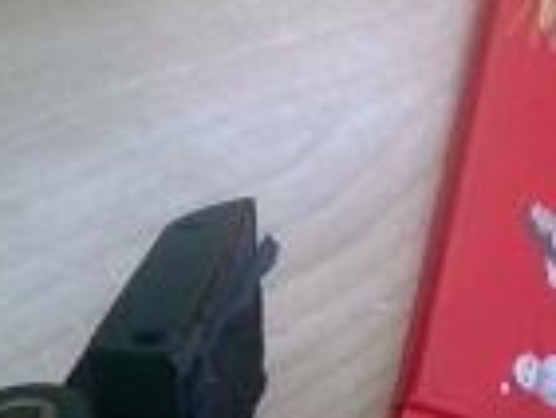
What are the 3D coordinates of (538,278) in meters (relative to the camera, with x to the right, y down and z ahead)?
(0.051, 0.013, 0.161)

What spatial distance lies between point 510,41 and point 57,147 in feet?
0.30

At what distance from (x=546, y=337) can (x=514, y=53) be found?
2.33 inches

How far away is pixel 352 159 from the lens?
0.564 feet

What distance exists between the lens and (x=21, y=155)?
158 mm

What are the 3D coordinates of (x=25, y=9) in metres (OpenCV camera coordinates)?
(-0.046, -0.037, 0.166)

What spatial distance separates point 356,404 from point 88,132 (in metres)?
0.07

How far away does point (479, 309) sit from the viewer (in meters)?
0.16

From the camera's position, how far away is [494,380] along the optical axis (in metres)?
0.15

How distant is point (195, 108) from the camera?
0.550 feet

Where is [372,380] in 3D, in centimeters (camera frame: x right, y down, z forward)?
(1.8, 3.2, 15.9)

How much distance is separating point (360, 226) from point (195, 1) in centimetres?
5.5

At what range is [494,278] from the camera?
159mm

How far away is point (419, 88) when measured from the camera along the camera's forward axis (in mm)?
180

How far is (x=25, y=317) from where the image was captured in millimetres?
149

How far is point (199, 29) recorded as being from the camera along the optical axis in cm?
17.3
